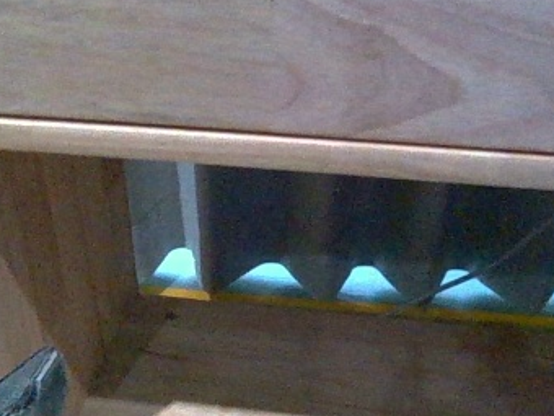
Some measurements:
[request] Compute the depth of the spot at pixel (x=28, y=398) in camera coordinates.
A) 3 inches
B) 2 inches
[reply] A)
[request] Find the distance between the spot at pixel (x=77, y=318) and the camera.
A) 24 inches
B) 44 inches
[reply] A)
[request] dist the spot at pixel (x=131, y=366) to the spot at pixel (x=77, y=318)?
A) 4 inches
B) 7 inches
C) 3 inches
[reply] A)
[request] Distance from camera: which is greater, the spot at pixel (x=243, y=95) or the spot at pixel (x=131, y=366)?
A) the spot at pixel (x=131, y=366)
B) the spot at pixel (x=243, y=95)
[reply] A)
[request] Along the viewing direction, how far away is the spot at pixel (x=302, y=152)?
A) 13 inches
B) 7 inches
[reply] A)
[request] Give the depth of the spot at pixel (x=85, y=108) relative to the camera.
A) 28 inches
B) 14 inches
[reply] B)
